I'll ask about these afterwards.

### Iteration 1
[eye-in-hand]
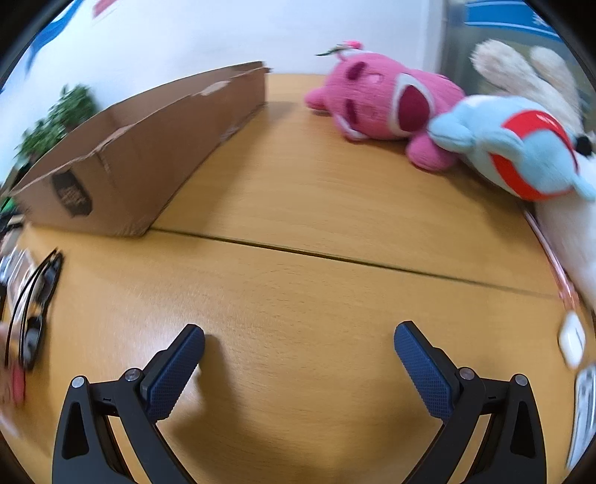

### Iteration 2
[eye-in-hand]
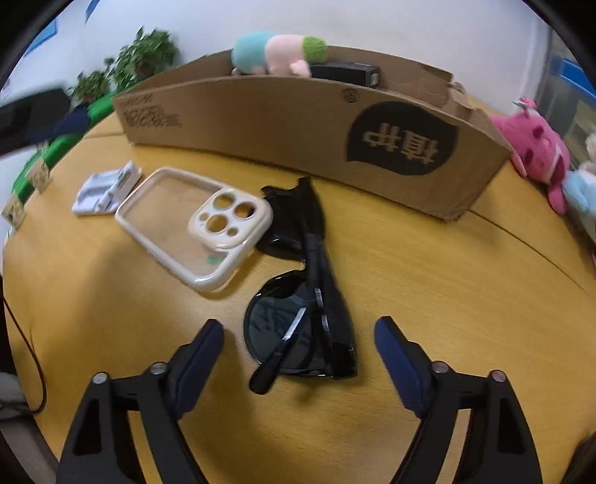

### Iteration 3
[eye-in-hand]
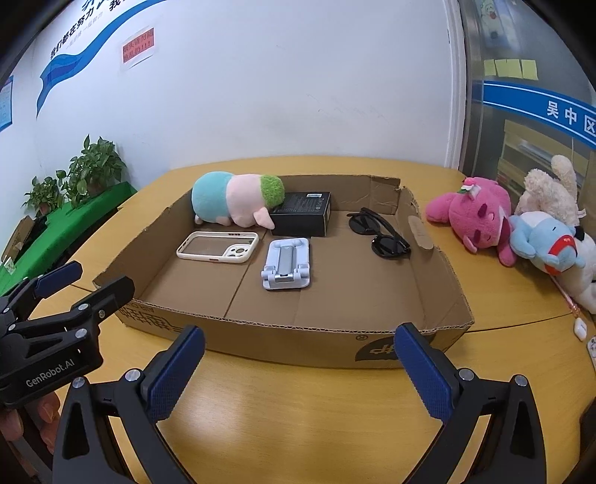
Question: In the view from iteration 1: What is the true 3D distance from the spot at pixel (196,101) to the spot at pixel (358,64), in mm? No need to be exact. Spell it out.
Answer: One hundred sixty-two millimetres

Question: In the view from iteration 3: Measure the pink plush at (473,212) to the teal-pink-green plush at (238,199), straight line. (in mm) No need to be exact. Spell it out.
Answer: Four hundred twenty-three millimetres

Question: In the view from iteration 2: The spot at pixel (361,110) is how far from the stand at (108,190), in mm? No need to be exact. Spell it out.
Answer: Two hundred thirty-nine millimetres

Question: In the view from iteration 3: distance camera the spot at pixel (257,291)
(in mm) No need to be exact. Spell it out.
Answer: Three hundred eleven millimetres

